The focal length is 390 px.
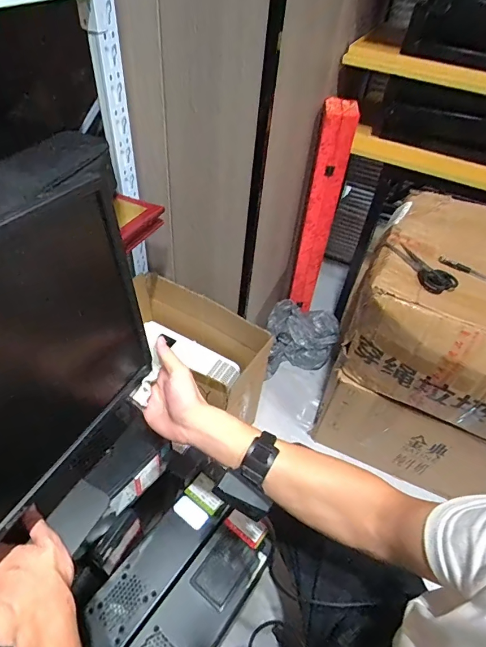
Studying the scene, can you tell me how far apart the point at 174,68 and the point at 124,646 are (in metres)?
0.95

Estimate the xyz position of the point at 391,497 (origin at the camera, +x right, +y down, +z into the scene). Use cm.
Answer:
(17.4, 20.4, 46.2)

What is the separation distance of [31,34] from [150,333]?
699 millimetres

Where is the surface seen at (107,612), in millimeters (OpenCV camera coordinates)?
(-213, 456, 621)

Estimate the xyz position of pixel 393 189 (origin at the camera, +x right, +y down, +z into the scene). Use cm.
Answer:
(50.2, -44.8, 131.5)

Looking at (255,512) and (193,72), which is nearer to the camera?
(255,512)

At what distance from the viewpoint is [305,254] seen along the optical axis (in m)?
1.22

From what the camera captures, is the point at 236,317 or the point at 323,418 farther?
the point at 323,418

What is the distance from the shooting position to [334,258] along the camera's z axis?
181.2cm

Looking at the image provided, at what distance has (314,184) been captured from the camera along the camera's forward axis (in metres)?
1.05

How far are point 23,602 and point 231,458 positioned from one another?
0.27 m

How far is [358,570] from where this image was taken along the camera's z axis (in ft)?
2.00

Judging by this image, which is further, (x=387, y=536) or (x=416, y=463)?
(x=416, y=463)

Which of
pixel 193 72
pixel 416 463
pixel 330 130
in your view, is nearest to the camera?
pixel 193 72

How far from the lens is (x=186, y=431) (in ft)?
1.70

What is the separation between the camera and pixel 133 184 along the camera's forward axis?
0.88m

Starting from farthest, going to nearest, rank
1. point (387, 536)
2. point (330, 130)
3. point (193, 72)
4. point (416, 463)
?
point (416, 463) > point (330, 130) > point (193, 72) > point (387, 536)

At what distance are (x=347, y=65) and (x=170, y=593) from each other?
171.1 centimetres

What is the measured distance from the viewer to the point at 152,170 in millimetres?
858

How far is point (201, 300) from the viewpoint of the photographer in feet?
3.27

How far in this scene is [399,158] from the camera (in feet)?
3.62

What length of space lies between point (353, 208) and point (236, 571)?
1.43 metres

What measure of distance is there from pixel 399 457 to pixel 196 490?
0.59m
